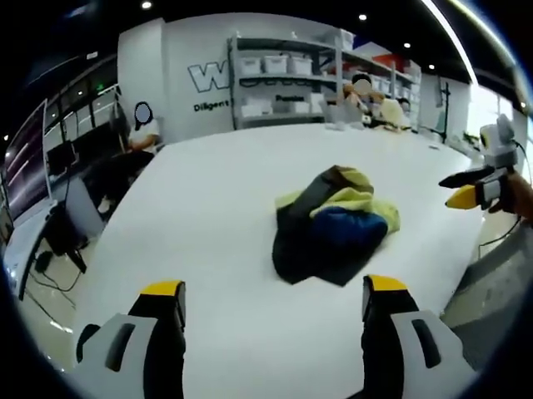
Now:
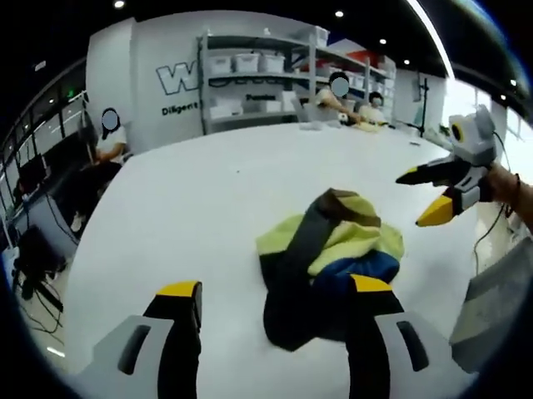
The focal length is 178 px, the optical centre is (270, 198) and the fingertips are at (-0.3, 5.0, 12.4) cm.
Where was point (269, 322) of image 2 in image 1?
[278, 255]
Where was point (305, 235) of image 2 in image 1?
[310, 193]
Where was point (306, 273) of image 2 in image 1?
[308, 216]
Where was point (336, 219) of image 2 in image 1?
[337, 186]
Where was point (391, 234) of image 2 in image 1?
[386, 207]
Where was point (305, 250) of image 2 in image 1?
[309, 201]
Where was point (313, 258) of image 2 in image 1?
[315, 207]
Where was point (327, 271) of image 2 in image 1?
[323, 211]
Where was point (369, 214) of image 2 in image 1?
[364, 184]
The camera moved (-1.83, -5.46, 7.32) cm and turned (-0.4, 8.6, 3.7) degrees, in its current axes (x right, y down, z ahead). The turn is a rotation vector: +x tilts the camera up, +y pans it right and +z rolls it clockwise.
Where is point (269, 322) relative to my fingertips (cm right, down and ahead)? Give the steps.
Match in image 1: (278, 255)
Lens distortion: too large to triangulate
Estimated depth ≈ 14.3 cm
Right of the camera ≈ -0.1 cm
Down from the camera ≈ 12.1 cm
From the fingertips = (right, down, depth) - fingertips = (-0.1, 12.1, 14.3) - (-0.3, 5.0, 12.4) = (0.2, 7.1, 1.9) cm
Is that point where the fingertips would close? no
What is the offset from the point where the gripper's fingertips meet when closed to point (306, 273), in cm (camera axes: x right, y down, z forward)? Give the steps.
Match in image 1: (308, 216)
Lens distortion: too large to triangulate
Estimated depth ≈ 16.2 cm
Right of the camera ≈ 3.6 cm
Down from the camera ≈ 7.4 cm
From the fingertips = (right, down, depth) - fingertips = (3.6, 7.4, 16.2) - (-0.3, 5.0, 12.4) = (3.9, 2.4, 3.8) cm
Is that point where the fingertips would close? no
